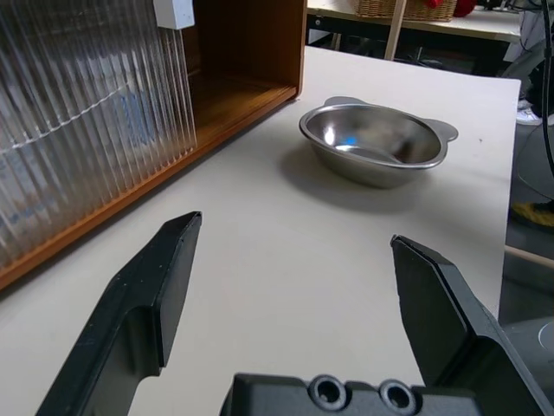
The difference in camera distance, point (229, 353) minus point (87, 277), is -3.6 cm.
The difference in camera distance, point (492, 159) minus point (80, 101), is 15.4 cm.
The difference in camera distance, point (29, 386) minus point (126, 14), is -4.3 cm.
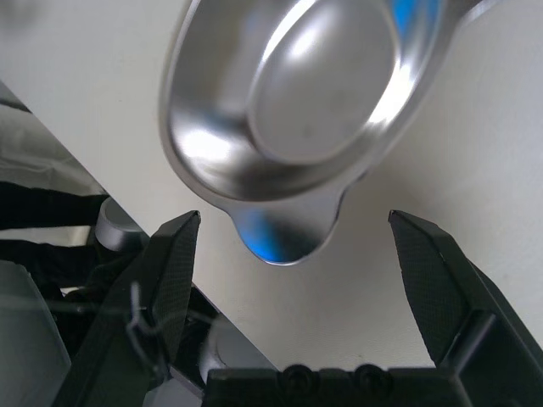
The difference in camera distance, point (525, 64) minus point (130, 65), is -12.3 cm.
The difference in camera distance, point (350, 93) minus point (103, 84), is -11.7 cm.
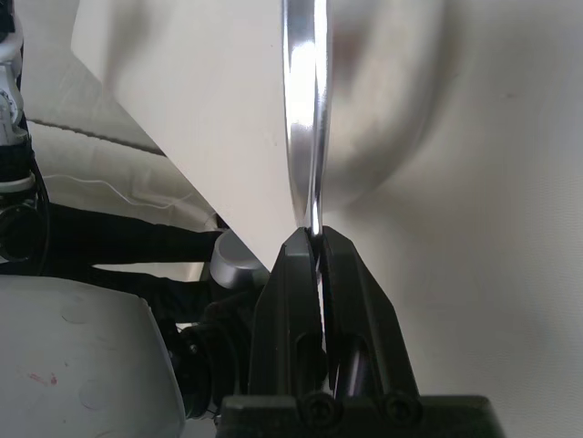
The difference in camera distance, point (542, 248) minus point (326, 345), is 5.8 cm.
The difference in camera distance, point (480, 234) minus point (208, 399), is -17.9 cm.
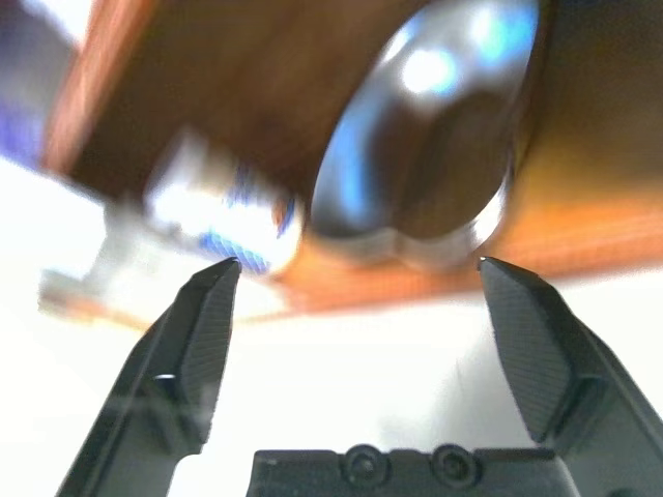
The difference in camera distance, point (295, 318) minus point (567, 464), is 19.3 cm.
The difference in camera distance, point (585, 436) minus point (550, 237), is -8.5 cm.
